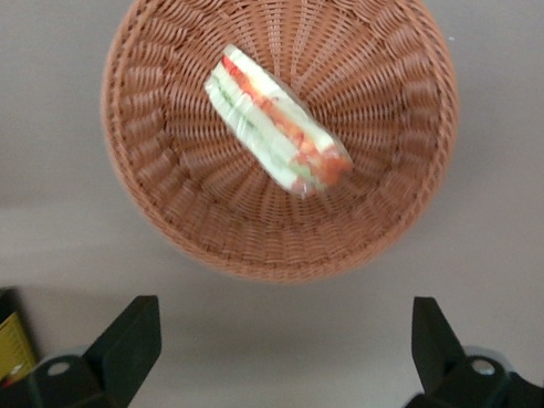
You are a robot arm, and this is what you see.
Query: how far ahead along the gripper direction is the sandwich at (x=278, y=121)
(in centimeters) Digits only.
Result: 15.5
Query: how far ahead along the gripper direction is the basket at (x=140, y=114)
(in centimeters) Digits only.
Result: 22.3
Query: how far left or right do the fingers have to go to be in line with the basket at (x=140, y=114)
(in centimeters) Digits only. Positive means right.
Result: -14.4
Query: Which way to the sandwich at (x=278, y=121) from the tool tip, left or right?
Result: left
